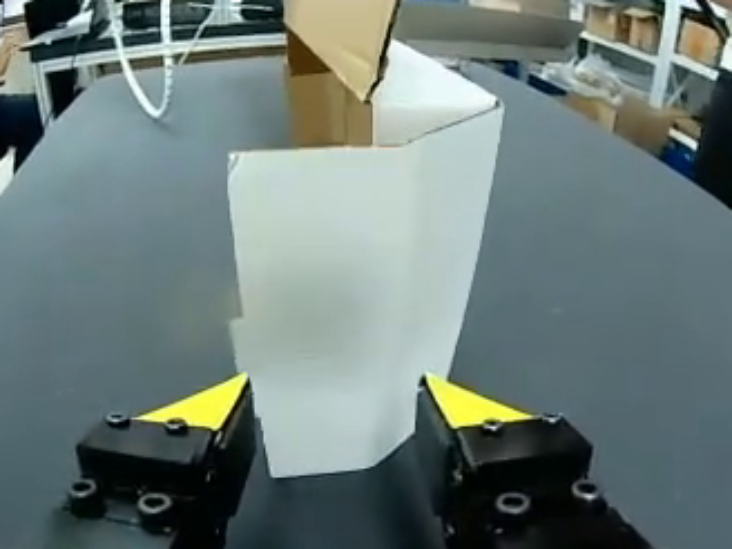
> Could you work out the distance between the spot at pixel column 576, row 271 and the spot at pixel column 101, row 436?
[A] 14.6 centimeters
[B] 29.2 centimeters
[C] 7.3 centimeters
[B]
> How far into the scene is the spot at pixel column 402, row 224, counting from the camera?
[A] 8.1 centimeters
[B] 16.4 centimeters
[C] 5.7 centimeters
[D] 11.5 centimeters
[D]
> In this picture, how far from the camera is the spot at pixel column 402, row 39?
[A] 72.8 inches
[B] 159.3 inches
[A]
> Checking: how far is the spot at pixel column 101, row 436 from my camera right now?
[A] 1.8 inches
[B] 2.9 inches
[B]
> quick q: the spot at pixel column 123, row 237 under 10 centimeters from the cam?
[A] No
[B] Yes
[A]
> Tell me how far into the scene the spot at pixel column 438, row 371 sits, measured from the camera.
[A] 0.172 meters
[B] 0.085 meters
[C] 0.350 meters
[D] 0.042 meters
[A]
